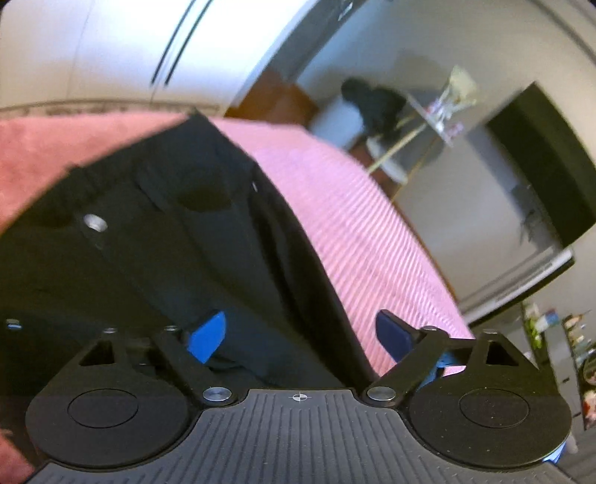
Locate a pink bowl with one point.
I can't see the pink bowl here.
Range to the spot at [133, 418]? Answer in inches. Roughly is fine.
about 2 inches
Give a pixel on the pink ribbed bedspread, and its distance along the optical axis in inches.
[354, 231], 19 inches
